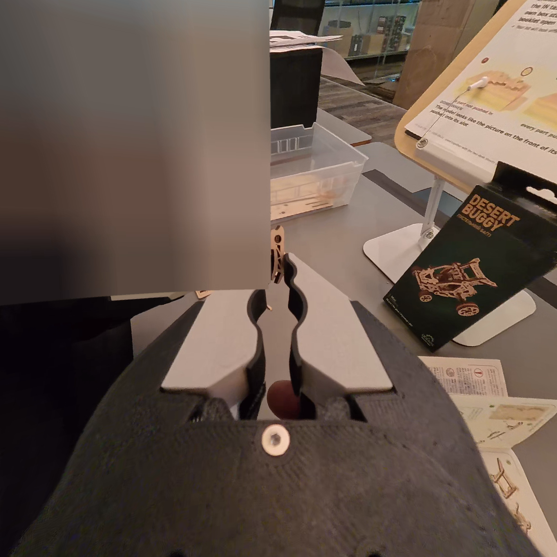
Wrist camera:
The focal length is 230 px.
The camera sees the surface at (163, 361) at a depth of 2.8 inches.
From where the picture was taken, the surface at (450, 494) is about 1.7 inches away.
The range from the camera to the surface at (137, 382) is 2.5 inches.
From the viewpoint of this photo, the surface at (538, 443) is 9.6 inches away.
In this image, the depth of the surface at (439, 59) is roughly 93.8 inches.
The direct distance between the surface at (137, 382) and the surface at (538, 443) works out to 15.2 inches.
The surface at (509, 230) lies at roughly 8.4 inches from the camera.
